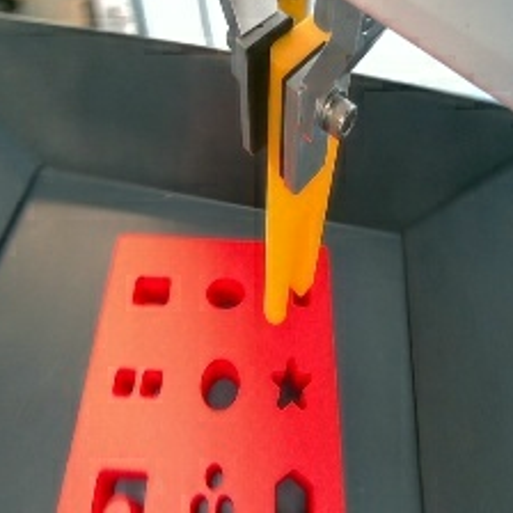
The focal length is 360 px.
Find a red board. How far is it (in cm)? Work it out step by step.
Position in the image: (191, 401)
Edge pixels: (88, 374), (335, 374)
Span in the image = 335 - 88 = 247 px
True span ≈ 22.8 cm
Depth = focal length × true span / span in the image = 360 × 22.8 / 247 = 33.2 cm
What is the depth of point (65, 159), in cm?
47.2
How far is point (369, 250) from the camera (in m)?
0.454
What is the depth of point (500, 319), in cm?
34.1
